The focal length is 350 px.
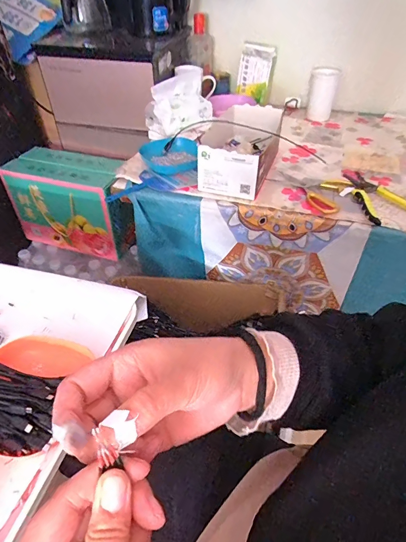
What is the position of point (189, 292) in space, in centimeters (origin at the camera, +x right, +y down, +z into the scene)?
(-3.2, 5.3, 86.5)

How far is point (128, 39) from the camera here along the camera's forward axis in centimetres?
91.6

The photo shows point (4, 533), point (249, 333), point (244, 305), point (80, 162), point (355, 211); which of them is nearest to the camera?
point (249, 333)

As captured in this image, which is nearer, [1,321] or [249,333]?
[249,333]

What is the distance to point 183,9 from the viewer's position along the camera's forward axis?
34.80 inches

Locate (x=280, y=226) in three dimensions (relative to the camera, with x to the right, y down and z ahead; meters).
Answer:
(0.150, -0.086, 0.683)

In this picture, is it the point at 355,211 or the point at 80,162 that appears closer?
the point at 355,211

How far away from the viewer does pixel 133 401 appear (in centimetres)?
19.5

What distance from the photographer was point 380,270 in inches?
27.69

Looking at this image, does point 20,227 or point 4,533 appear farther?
point 20,227

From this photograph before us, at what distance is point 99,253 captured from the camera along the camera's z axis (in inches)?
40.08

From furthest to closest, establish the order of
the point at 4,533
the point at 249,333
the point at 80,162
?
the point at 80,162
the point at 4,533
the point at 249,333

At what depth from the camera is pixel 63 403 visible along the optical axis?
0.203m

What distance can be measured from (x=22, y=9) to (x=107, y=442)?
1200 mm

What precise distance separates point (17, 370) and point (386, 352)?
40.7 cm

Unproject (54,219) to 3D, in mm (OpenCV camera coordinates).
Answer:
(-410, -143, 975)

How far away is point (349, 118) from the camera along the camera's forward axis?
0.986 metres

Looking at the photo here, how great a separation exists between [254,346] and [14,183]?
0.907 meters

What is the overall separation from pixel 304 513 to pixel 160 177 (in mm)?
633

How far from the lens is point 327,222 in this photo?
65.0cm

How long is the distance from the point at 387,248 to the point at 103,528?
0.645 meters

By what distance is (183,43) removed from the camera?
949mm

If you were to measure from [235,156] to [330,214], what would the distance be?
20.6cm
